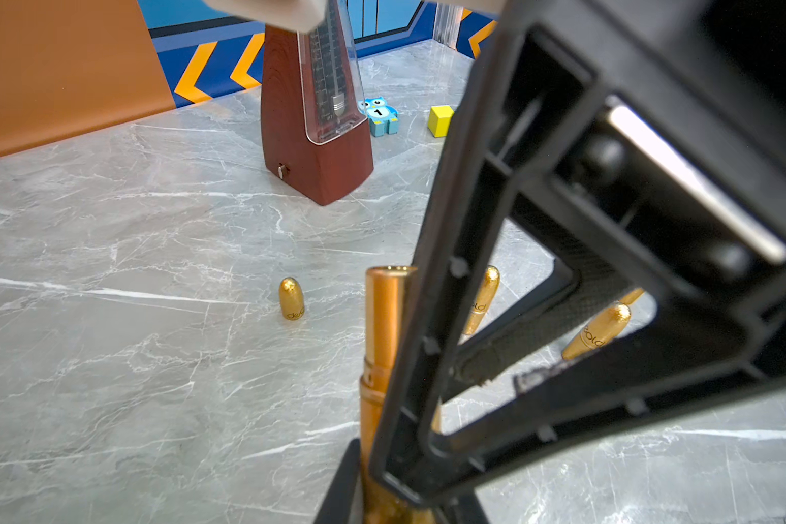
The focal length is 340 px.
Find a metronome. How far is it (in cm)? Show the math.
Location: (315, 130)
Endpoints: (260, 106), (362, 88)
Size in pixels = sqrt((362 - 260)**2 + (106 - 88)**2) = 104 px
Real size ~ 10.6 cm
Distance from the camera = focal length * real size / size in pixels = 340 * 10.6 / 104 = 34.7 cm
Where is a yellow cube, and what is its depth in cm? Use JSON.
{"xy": [440, 113], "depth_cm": 48.1}
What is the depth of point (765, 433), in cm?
27.5
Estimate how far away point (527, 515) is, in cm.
22.2
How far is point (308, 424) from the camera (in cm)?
24.0
